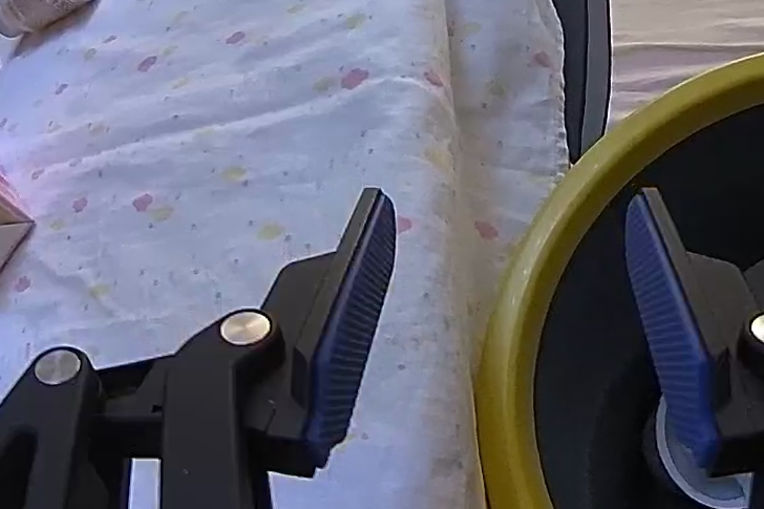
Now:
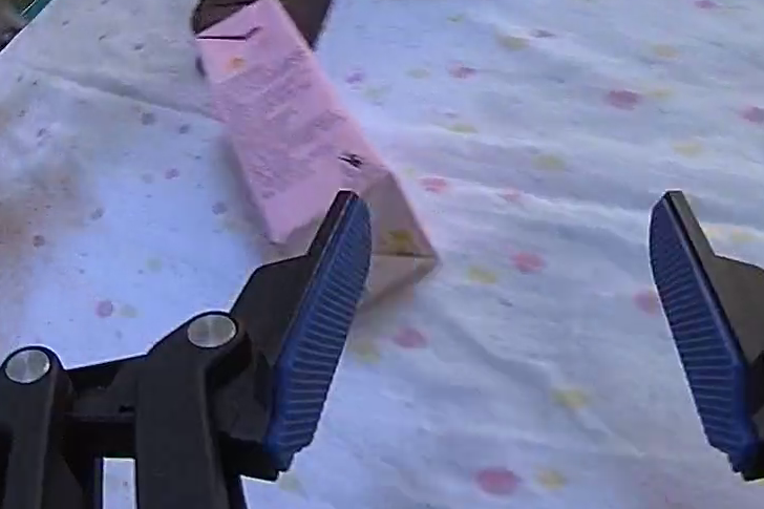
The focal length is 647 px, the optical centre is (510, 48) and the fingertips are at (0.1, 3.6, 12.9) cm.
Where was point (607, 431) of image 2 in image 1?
[116, 307]
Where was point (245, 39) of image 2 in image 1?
out of view
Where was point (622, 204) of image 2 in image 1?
[134, 140]
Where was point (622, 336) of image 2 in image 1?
[126, 234]
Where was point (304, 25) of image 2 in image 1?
out of view
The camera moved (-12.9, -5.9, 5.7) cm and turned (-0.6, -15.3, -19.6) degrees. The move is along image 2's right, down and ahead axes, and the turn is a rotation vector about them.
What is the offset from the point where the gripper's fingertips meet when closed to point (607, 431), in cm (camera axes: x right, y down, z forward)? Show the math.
Match in image 1: (116, 307)
Lens distortion: too large to triangulate
Estimated depth ≈ 15.0 cm
Right of the camera ≈ 2.6 cm
Down from the camera ≈ 10.3 cm
Offset = (right, down, depth) − fingertips = (2.6, 10.3, 15.0) − (0.1, 3.6, 12.9) = (2.5, 6.7, 2.1) cm
If I closed now, would that point be between the fingertips? no
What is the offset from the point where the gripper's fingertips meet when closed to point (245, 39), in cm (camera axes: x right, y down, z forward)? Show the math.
Match in image 1: out of view, so can't triangulate
Estimated depth ≈ 23.9 cm
Right of the camera ≈ -10.4 cm
Down from the camera ≈ -0.4 cm
Offset = (right, down, depth) − fingertips = (-10.4, -0.4, 23.9) − (0.1, 3.6, 12.9) = (-10.5, -4.0, 11.0) cm
If I closed now, would that point be between the fingertips? no
